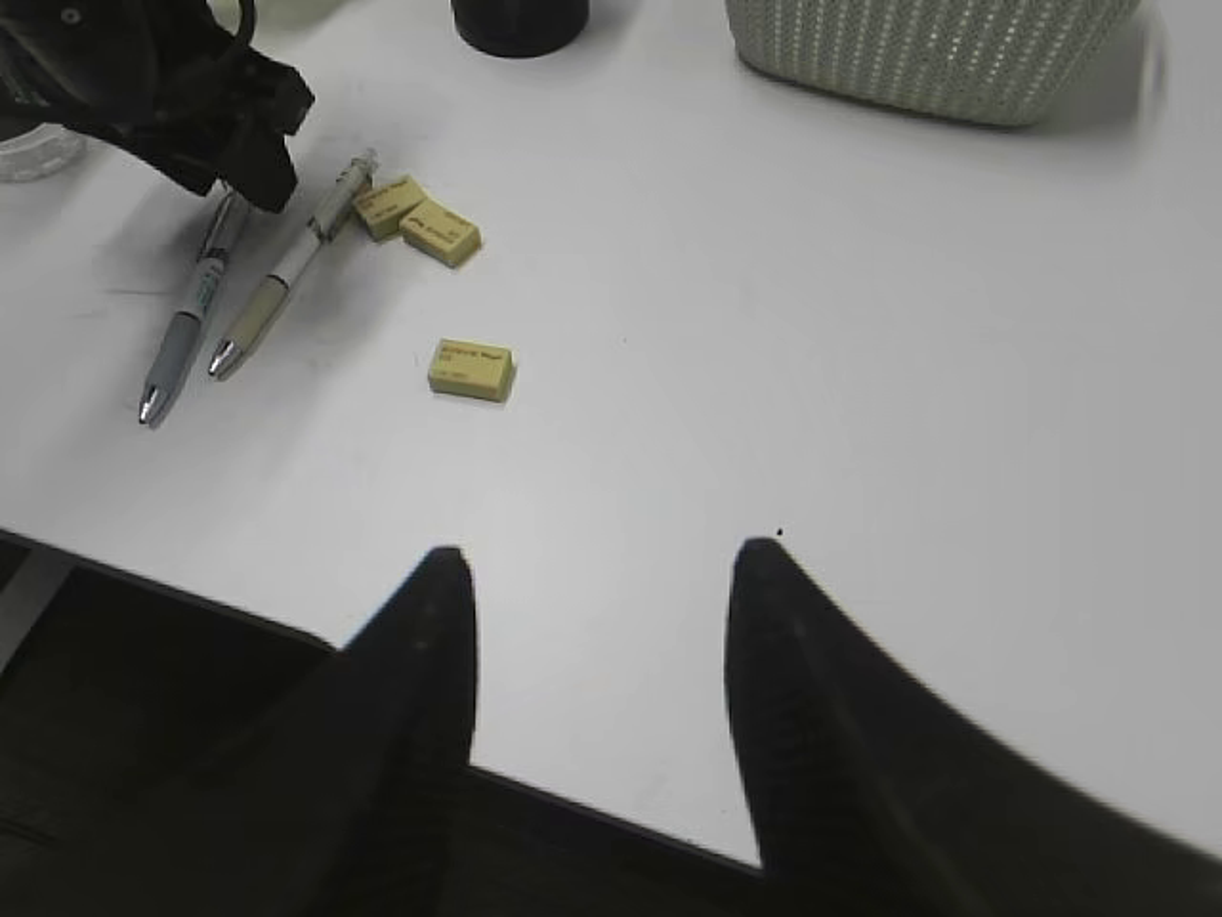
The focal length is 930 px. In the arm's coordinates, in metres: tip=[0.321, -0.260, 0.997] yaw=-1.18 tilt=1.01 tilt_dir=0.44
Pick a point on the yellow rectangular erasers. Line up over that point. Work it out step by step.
Yellow rectangular erasers: at (472, 367)
Going straight down, the gripper lands at: (650, 866)
Offset right in the picture ≈ -0.063 m
Offset up in the picture ≈ 0.182 m
Picture right, in the arm's axes = (cos(yaw), sin(yaw)) = (cos(-1.18), sin(-1.18)) = (0.381, -0.925)
Picture up, in the arm's axes = (-sin(yaw), cos(yaw)) = (0.925, 0.381)
Move = offset right × picture right + offset up × picture up = -0.063 × (0.381, -0.925) + 0.182 × (0.925, 0.381) = (0.144, 0.128) m
Goal = tip + move = (0.321, -0.260) + (0.144, 0.128) = (0.465, -0.132) m
Length of the move = √(0.144² + 0.128²) = 0.193 m
Lined up before moving (within 0.02 m)? 0.193 ≥ 0.02, so no
